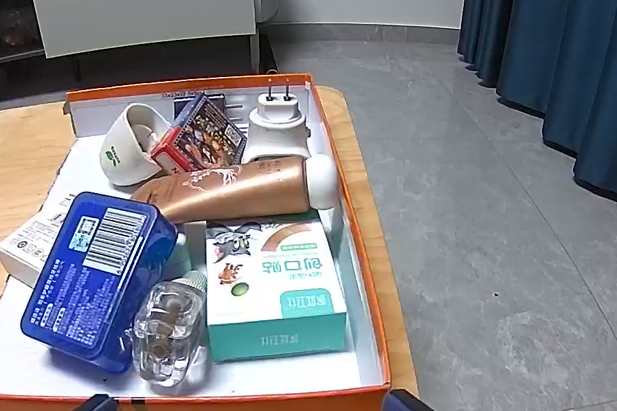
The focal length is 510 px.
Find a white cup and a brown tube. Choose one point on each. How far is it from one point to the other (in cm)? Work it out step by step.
White cup: pixel (130, 146), depth ≈ 36.7 cm
Brown tube: pixel (240, 194), depth ≈ 30.6 cm
Offset across the image ≈ 9.6 cm
Depth offset = 36.7 − 30.6 = 6.1 cm
Straight-line distance = √(offset across the image² + depth offset²) = √(9.6² + 6.1²) = 11.4 cm
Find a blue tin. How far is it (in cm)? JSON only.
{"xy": [95, 277], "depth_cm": 26.8}
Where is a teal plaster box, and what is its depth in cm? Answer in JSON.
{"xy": [281, 287], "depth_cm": 27.9}
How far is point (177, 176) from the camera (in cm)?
33.2
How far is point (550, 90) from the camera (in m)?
1.241
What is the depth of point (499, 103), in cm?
138.7
